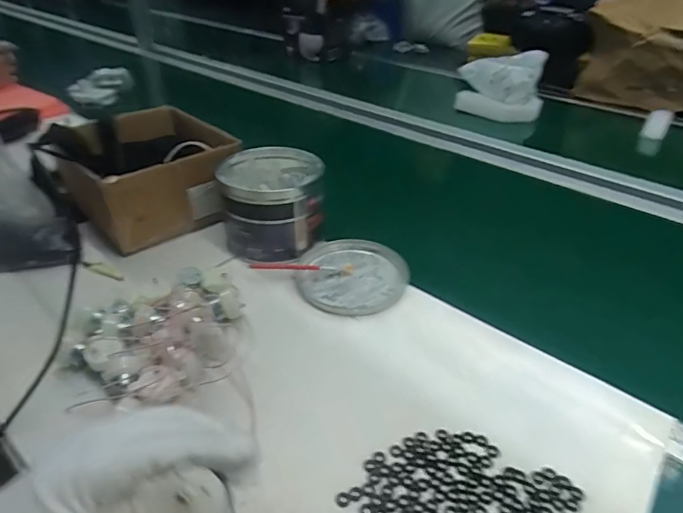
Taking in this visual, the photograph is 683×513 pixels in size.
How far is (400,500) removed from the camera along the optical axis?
0.339 meters

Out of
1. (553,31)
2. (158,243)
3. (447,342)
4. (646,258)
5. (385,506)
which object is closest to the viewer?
(385,506)

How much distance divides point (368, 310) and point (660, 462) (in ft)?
0.921

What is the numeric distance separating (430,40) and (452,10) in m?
0.123

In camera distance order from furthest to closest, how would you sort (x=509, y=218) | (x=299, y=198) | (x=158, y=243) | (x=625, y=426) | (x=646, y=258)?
(x=509, y=218) → (x=646, y=258) → (x=158, y=243) → (x=299, y=198) → (x=625, y=426)

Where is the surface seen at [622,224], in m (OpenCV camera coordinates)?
(0.458, -0.053, 0.756)

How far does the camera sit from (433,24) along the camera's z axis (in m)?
1.758

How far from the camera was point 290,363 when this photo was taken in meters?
0.453

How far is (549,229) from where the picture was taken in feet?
2.724

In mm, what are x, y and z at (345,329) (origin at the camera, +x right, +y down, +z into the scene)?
(4, 77, 488)

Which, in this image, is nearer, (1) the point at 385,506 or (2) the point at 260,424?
(1) the point at 385,506

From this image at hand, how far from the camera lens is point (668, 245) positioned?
0.743 metres

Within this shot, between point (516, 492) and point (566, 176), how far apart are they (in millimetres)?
618

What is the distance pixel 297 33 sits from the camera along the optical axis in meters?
1.482

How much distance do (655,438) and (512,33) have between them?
4.038 ft

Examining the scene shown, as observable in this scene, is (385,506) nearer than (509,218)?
Yes

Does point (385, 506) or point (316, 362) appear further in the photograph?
point (316, 362)

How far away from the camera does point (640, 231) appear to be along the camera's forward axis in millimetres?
751

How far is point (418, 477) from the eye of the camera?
0.354m

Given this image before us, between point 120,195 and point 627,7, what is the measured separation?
1.178 meters

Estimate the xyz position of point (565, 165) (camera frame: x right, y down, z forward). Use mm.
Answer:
(403, -163, 837)

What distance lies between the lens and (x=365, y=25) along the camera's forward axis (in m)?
1.680

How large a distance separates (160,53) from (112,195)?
1.096 m
